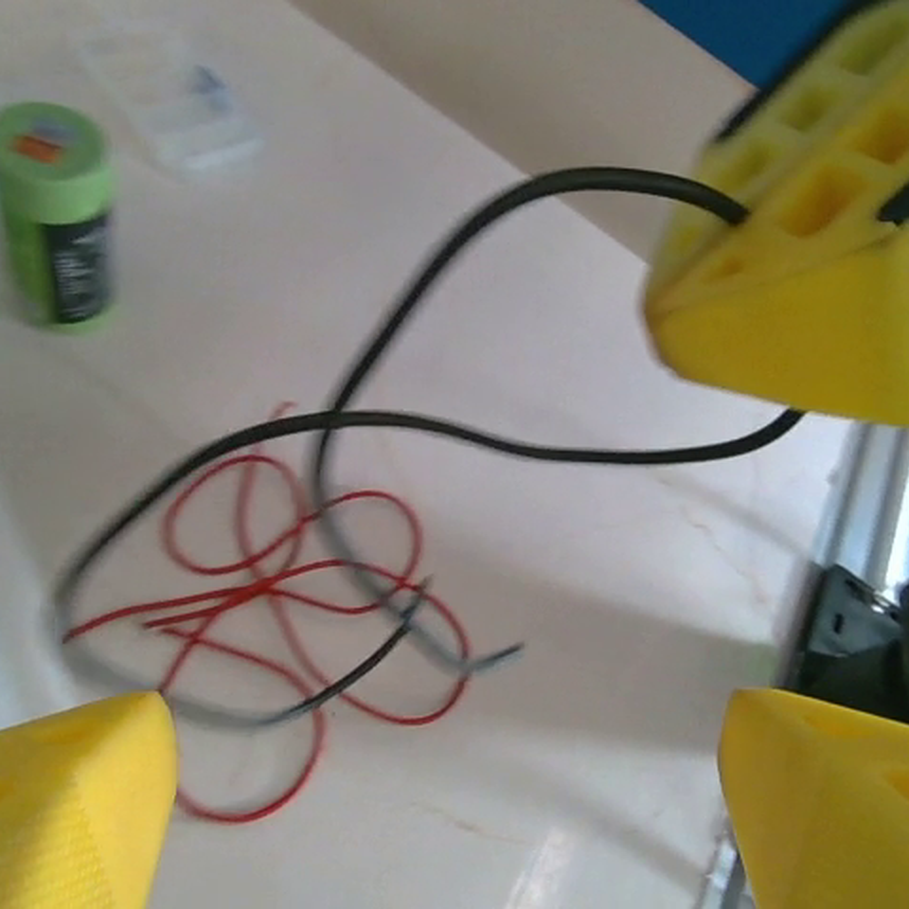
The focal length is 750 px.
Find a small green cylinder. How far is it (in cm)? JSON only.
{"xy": [52, 171], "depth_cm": 31.1}
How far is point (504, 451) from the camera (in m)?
0.451
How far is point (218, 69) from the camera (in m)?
0.535
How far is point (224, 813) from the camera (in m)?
0.310
